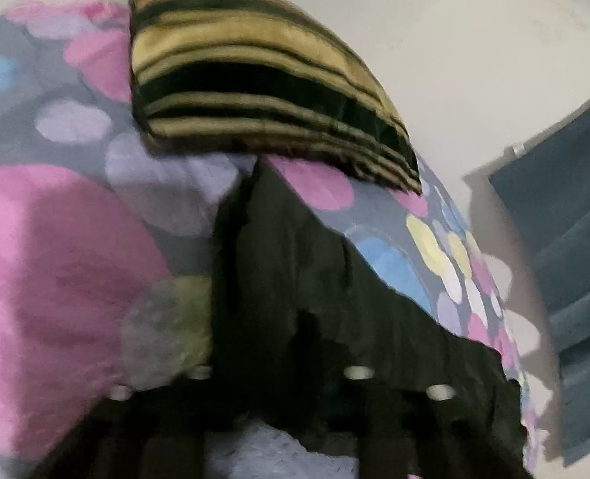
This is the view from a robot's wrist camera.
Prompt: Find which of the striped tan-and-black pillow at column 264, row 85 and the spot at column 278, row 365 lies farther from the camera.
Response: striped tan-and-black pillow at column 264, row 85

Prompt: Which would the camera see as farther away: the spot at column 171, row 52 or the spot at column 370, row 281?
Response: spot at column 370, row 281

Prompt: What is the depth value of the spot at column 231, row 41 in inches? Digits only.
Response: 4.9

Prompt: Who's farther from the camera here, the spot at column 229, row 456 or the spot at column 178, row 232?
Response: spot at column 178, row 232

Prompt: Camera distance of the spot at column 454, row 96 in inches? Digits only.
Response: 24.9

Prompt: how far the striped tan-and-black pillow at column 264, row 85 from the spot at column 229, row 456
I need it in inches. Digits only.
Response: 7.3

